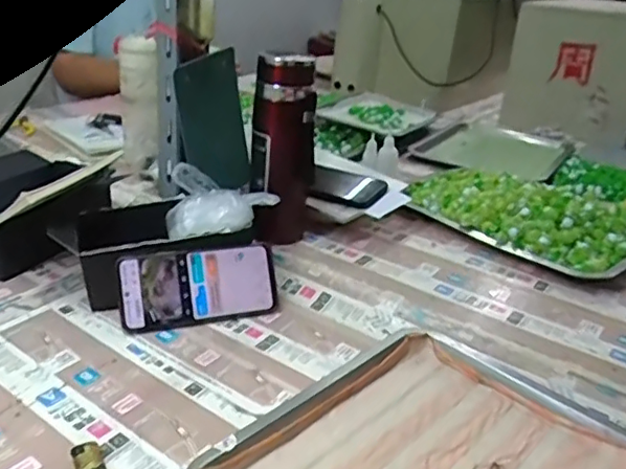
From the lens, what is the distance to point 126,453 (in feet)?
1.547

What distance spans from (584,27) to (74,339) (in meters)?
0.953

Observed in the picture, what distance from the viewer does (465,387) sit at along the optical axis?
567 millimetres

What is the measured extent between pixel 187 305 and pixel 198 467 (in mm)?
218

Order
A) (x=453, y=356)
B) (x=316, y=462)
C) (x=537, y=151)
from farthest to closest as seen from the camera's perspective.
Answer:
(x=537, y=151), (x=453, y=356), (x=316, y=462)

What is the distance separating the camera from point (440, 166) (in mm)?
1031

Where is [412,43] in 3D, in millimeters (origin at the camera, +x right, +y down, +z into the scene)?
(219, -419, 1325)

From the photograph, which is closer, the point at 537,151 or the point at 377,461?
the point at 377,461

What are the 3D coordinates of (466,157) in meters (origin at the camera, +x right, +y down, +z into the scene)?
(0.289, -0.145, 1.141)

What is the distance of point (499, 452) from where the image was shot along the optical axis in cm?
50.0

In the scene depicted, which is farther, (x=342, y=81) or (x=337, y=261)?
(x=342, y=81)

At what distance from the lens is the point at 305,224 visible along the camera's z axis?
774 millimetres

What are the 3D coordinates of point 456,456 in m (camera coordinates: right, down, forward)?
(0.117, 0.181, 0.491)

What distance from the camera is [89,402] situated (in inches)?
20.40

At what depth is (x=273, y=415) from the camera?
498mm

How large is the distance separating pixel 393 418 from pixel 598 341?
23.7cm

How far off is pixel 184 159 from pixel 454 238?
0.359m

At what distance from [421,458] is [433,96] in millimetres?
1076

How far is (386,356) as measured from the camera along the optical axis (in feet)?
1.951

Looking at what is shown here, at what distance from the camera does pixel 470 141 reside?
1.146m

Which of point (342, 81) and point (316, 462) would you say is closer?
point (316, 462)

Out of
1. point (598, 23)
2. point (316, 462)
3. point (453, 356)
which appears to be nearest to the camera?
point (316, 462)

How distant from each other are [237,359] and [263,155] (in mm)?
246
